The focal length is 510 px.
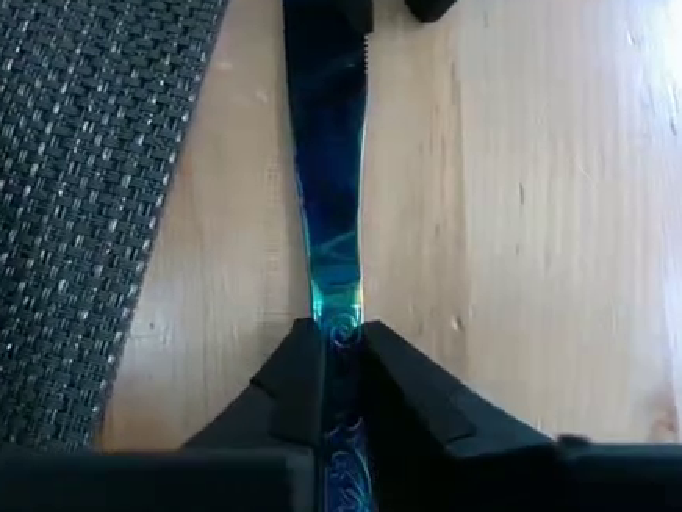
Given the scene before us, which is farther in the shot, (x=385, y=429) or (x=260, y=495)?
(x=385, y=429)

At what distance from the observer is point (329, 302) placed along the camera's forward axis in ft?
0.313

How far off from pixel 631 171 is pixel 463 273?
3.9cm

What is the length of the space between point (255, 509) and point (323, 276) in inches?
2.48

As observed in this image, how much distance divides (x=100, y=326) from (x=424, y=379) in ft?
0.190

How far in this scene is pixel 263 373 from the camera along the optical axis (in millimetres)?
78

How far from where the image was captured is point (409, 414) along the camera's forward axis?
0.066 meters

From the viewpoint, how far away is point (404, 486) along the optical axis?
0.067 meters

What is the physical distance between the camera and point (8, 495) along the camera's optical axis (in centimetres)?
3.3

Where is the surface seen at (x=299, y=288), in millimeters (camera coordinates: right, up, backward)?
(-8, -6, -96)

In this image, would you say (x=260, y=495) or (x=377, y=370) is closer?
(x=260, y=495)

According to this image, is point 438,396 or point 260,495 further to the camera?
point 438,396

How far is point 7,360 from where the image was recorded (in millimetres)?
86

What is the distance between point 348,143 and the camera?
9.7 cm

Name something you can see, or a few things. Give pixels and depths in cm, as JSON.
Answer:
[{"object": "iridescent blue knife", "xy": [327, 183], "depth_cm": 9.7}]

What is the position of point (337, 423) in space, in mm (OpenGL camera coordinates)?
(-1, -31, -93)

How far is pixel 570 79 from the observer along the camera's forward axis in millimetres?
104

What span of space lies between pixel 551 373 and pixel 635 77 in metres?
0.061
